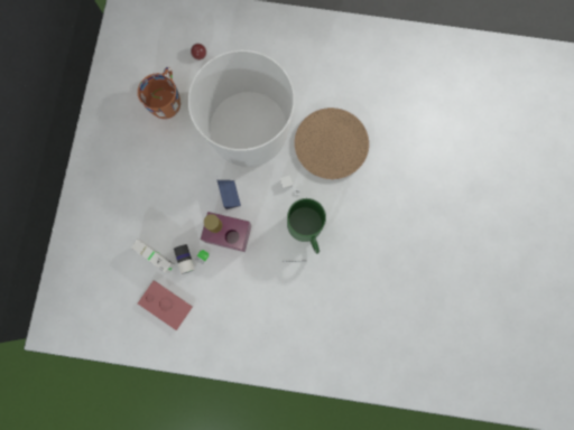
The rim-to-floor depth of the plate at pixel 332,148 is 1.1 centimetres.
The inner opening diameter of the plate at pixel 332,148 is 16.9 centimetres.
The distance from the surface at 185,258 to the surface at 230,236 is 11.0 centimetres.
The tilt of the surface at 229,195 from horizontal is 50°.
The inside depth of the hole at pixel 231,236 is 3.7 centimetres.
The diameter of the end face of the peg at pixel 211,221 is 3.2 centimetres.
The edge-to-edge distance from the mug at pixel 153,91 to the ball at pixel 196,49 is 6.4 centimetres.
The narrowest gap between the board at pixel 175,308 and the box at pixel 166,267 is 3.1 centimetres.
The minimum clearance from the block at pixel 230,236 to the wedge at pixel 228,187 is 2.2 centimetres.
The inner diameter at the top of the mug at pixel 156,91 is 8.3 centimetres.
